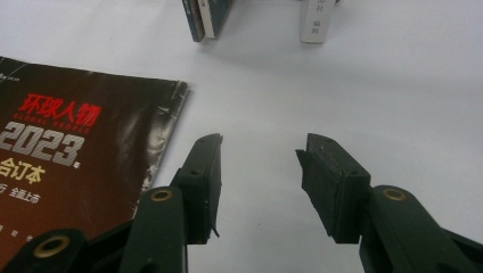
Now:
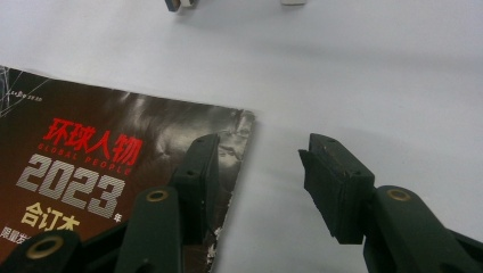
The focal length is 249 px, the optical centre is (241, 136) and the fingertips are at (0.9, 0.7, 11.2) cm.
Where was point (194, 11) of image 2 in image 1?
[216, 42]
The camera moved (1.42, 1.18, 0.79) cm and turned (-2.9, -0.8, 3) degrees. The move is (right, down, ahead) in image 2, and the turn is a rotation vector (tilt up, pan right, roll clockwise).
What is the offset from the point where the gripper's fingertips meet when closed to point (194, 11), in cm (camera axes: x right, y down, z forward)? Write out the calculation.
Same point in image 1: (216, 42)
Lens distortion: small
Corrected for the turn = (216, 42) rotated by (2.9, 0.8, -3) degrees = (214, 29)
Shift in x = 214 − 194 = 20 px
Pixels from centre = 214 − 241 = -27 px
Depth = (focal length × move right − pixels from centre × move ahead) / shift = (249 × 1.42 − (-27) × 0.79) / 20 = (353.58 − (-21.33)) / 20 = 374.91 / 20 = 18.7 cm
Right of the camera ≈ -3.6 cm
Down from the camera ≈ -9.5 cm
Offset = (right, down, depth) − fingertips = (-3.6, -9.5, 18.7) − (0.9, 0.7, 11.2) = (-4.5, -10.2, 7.5) cm
Between the fingers? no
